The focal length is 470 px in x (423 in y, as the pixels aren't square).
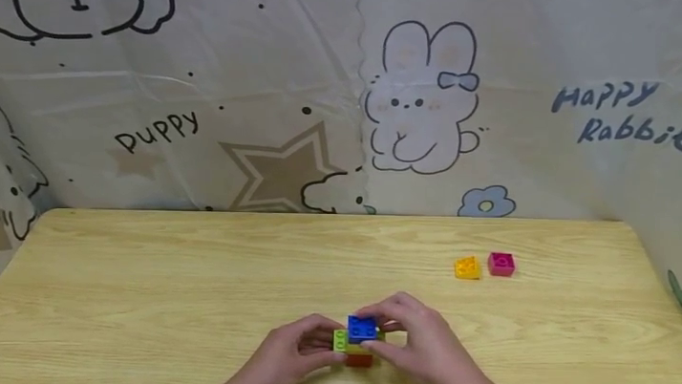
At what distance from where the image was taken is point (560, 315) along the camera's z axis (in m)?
0.655

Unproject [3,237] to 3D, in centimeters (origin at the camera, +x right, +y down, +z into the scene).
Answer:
(-50.8, 7.6, 68.0)

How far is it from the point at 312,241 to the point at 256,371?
30.1cm

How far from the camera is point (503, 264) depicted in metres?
0.704

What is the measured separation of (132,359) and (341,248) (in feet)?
1.135

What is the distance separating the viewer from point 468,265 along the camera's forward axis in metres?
0.707

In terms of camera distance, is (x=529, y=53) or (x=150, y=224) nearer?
(x=529, y=53)

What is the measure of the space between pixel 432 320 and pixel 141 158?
0.529m

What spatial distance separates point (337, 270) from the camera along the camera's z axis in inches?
28.01

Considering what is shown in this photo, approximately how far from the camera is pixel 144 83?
0.652m

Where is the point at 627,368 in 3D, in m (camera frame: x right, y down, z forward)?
(0.363, 0.250, 0.596)

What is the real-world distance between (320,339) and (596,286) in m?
0.421

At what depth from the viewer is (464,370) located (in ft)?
1.519

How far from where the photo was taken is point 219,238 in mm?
761

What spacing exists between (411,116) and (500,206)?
249mm

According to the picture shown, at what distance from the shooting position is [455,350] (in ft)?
1.577

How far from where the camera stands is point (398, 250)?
746 mm

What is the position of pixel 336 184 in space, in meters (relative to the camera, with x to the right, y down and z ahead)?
(-0.008, -0.013, 0.770)

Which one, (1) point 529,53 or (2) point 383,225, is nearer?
(1) point 529,53

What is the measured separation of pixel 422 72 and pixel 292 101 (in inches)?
7.08
